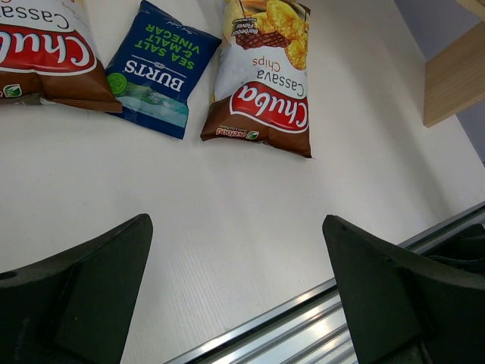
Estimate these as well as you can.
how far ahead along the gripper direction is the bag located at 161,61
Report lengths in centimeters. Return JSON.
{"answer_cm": 30.9}

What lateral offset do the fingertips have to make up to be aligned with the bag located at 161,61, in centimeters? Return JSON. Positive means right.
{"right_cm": -11.4}

